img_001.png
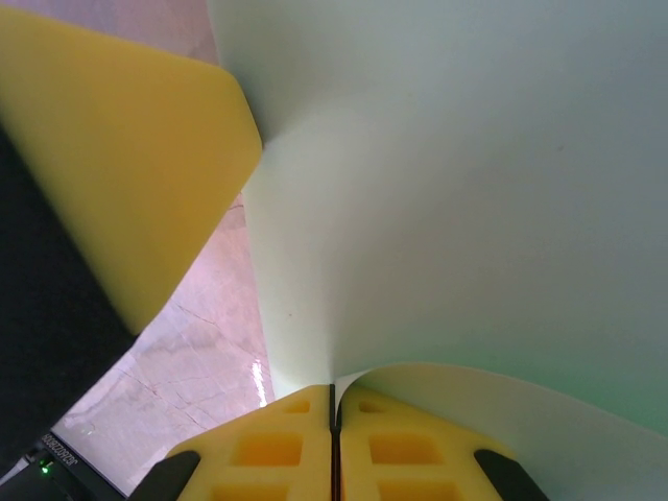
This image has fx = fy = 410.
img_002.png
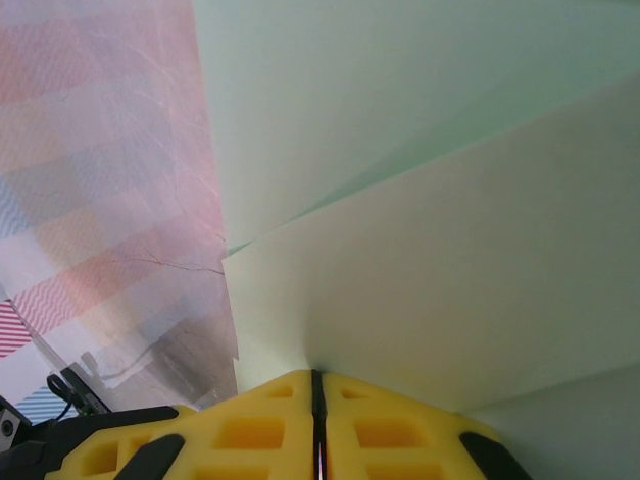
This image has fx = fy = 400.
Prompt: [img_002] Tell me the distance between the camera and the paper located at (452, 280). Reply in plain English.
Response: The camera sees the paper located at (452, 280) at a depth of 54 millimetres.

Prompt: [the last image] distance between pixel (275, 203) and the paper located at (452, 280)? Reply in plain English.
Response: The distance of pixel (275, 203) from the paper located at (452, 280) is about 33 millimetres.

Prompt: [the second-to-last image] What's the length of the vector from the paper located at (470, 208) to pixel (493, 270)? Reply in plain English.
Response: Taking depth into account, the paper located at (470, 208) and pixel (493, 270) are 10 millimetres apart.

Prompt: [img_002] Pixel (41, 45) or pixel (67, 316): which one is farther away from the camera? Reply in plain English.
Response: Of pixel (41, 45) and pixel (67, 316), the one with the larger depth is pixel (67, 316).

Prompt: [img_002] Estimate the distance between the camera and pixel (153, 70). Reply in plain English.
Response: Along the camera's viewing axis, pixel (153, 70) is 77 millimetres out.

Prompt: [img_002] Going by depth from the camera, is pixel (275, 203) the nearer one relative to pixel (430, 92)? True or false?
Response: False

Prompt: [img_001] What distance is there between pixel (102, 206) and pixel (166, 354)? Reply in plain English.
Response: The real-world distance between pixel (102, 206) and pixel (166, 354) is approximately 109 millimetres.

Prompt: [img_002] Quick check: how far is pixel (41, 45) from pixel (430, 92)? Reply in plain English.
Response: The estimated distance from pixel (430, 92) to pixel (41, 45) is 110 millimetres.

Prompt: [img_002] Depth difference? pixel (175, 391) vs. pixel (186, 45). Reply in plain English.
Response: The additional distance from the camera to pixel (175, 391), beyond pixel (186, 45), is 123 millimetres.

